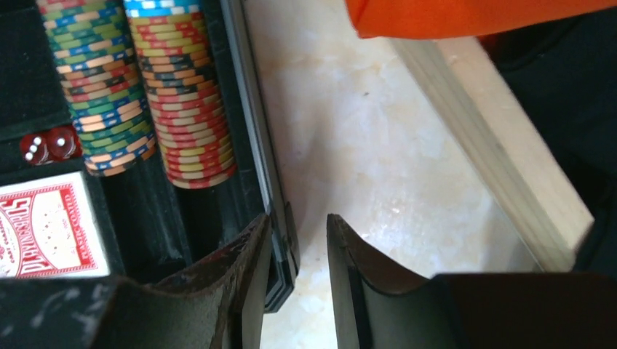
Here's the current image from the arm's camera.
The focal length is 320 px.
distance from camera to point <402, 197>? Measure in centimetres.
The camera is 19.9 centimetres from point <402, 197>.
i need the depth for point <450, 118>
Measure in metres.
The camera is 0.177 metres from point <450, 118>.
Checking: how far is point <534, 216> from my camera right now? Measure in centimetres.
The camera is 15.9 centimetres from point <534, 216>.
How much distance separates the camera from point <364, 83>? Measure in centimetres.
It's 19.1 centimetres away.
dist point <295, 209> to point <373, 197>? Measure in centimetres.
~5.1 centimetres
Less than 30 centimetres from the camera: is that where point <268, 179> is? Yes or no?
yes
